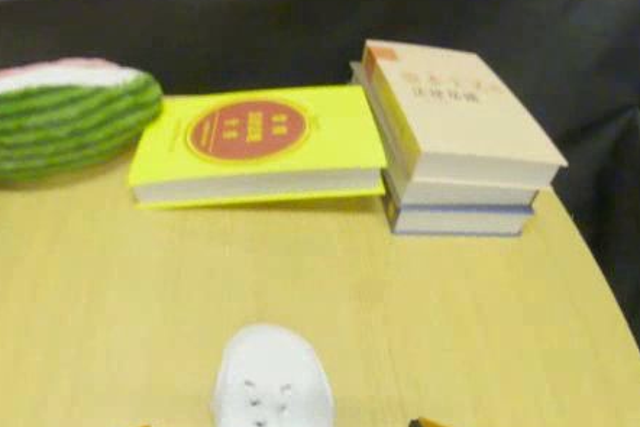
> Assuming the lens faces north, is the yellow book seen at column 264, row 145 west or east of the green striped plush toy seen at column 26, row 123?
east
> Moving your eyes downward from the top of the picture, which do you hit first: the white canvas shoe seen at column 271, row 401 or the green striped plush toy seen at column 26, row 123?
the green striped plush toy
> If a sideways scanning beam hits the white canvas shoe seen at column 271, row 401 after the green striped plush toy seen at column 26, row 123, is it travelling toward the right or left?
right
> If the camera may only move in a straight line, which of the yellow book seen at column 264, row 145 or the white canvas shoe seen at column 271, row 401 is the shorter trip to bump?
the white canvas shoe
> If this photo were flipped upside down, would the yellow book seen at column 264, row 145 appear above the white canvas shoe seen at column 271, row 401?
no
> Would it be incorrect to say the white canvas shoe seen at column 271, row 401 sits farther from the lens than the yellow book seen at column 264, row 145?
yes
